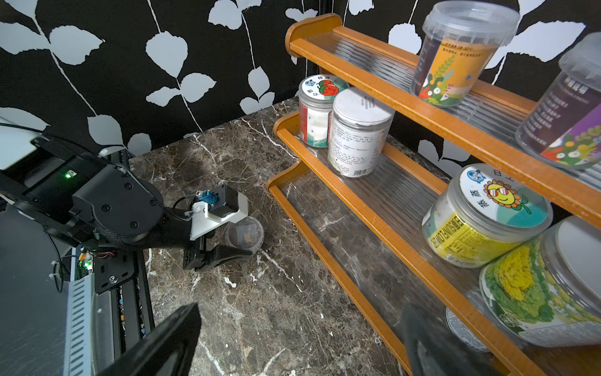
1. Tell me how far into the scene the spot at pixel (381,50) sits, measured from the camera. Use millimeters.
Approximately 299 millimeters.
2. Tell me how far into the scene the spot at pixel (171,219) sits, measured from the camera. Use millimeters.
Approximately 292 millimeters.
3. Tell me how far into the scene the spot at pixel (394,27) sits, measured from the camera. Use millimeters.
Approximately 536 millimeters.
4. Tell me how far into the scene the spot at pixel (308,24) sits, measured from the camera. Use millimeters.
Approximately 318 millimeters.
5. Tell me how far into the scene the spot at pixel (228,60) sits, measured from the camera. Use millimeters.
Approximately 643 millimeters.
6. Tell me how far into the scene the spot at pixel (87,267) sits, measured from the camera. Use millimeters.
Approximately 429 millimeters.
